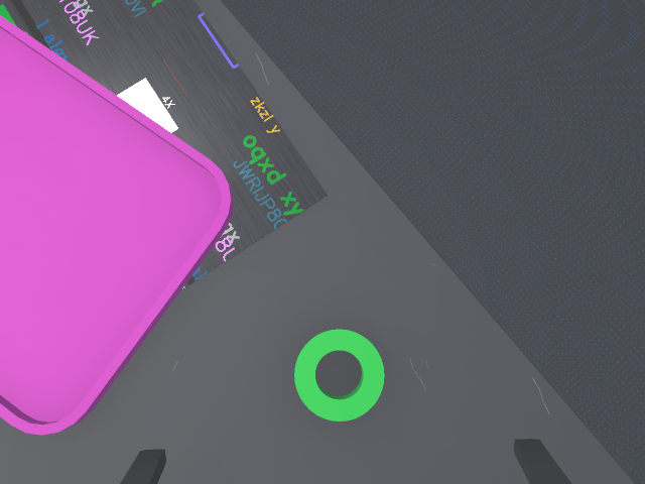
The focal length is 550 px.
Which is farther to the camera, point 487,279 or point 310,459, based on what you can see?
point 487,279

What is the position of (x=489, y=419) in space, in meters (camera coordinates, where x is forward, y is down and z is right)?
(0.376, 0.122, 0.115)

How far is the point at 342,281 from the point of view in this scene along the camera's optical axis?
39.1 centimetres

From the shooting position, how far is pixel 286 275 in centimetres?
39.2

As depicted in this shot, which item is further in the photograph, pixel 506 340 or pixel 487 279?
pixel 487 279

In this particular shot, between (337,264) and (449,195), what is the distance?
826 mm

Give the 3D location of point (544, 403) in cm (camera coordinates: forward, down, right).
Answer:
(37.7, 11.2, 15.3)

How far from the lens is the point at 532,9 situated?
4.045 feet

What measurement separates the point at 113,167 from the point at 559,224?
1000 millimetres

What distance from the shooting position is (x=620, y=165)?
117.4 centimetres

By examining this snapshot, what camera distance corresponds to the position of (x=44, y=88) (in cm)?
41.1

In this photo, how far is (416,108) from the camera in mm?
1199

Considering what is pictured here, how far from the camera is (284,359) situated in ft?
1.258

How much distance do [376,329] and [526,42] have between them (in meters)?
1.062

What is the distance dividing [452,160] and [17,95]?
925mm

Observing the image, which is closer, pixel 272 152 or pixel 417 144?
pixel 272 152

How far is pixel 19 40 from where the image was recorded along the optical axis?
41.6 centimetres

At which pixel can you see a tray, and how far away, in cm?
[87,233], 39.3 cm
